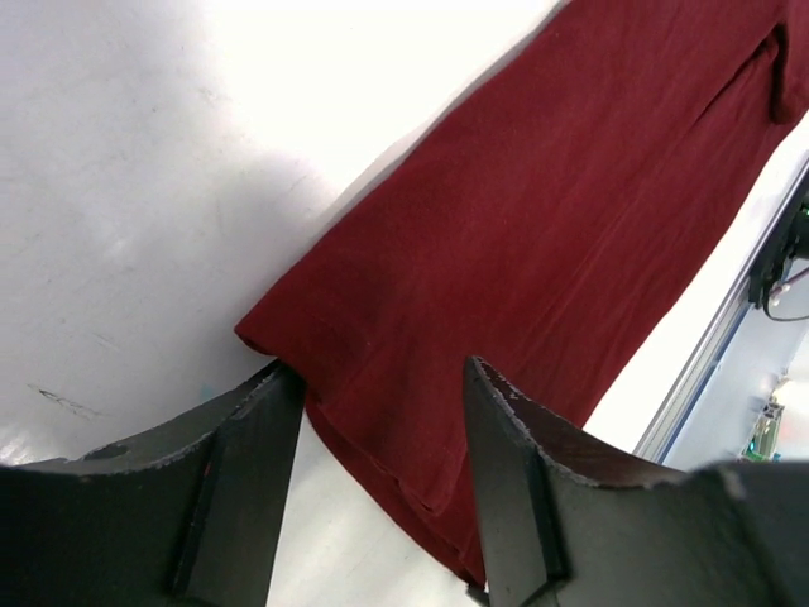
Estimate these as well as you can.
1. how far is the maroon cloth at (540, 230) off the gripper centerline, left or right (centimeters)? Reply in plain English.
6.4 centimetres to the right.
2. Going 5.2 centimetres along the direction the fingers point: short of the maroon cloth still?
yes
